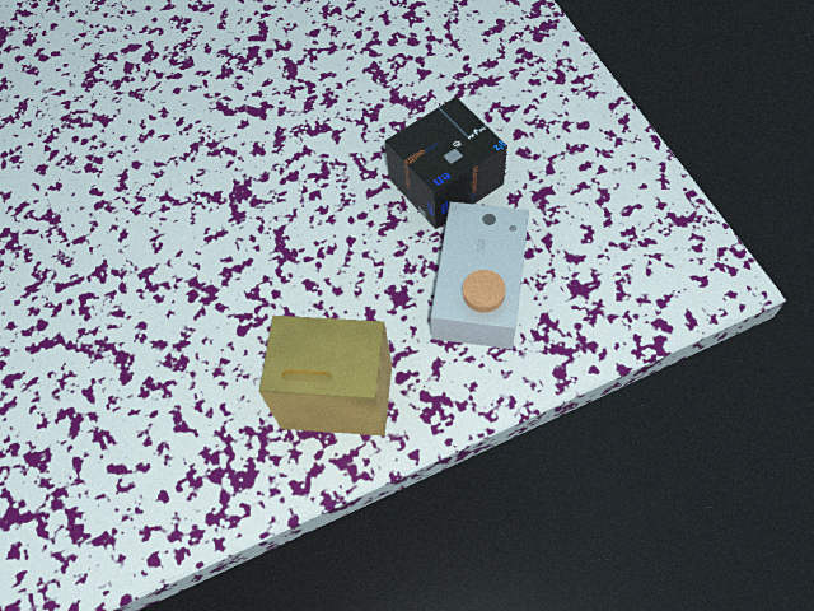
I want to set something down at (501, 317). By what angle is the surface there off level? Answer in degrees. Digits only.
0
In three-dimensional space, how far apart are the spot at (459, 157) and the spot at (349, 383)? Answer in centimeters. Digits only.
18.6
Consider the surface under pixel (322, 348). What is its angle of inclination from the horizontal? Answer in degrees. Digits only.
0
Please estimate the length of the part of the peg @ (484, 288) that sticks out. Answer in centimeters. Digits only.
0.8
